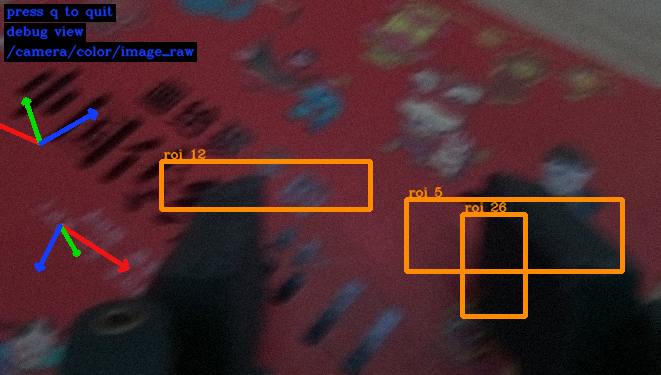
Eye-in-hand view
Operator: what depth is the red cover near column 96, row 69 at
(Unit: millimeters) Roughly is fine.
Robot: Seen from the camera, the red cover near column 96, row 69 lies at a depth of 144 millimeters.
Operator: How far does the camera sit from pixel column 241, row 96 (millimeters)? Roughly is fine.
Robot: Relative to the camera, pixel column 241, row 96 sits at a depth of 137 millimeters.
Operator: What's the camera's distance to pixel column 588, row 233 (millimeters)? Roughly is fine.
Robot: Along the camera's viewing axis, pixel column 588, row 233 is 75 millimeters out.
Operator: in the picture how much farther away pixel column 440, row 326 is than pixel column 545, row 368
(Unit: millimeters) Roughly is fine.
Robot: Seen from the camera, pixel column 440, row 326 lies further off than pixel column 545, row 368 by about 31 millimeters.
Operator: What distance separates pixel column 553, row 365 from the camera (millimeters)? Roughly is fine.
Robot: Pixel column 553, row 365 appears at a camera distance of 72 millimeters.
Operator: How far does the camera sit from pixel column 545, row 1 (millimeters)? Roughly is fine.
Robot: Pixel column 545, row 1 is at a depth of 166 millimeters.
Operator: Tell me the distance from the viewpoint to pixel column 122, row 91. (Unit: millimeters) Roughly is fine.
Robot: The camera depth at pixel column 122, row 91 is 140 millimeters.
